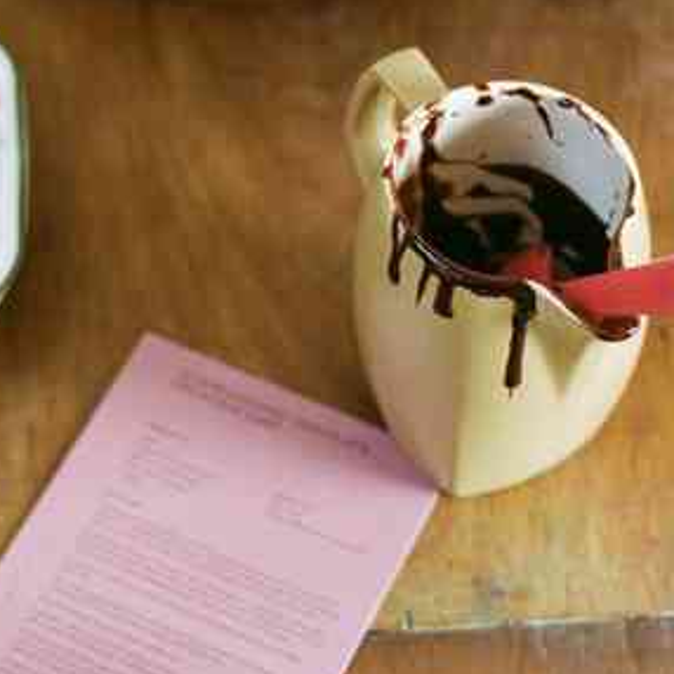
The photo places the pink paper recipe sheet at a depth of 101.7 cm.
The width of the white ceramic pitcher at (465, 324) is 9.8 cm.
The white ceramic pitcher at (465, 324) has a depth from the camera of 94.7 cm.
